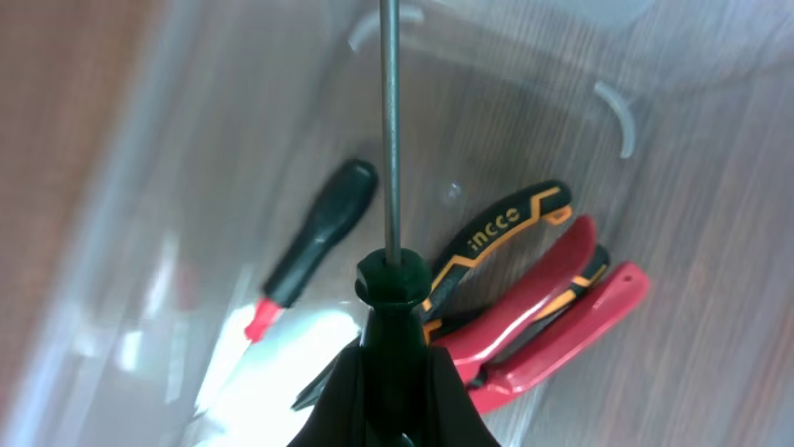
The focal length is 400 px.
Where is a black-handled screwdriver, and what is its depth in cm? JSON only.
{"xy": [343, 200], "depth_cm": 18.3}
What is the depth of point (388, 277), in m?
0.09
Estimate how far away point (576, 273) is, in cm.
14.4
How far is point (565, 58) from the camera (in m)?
0.19
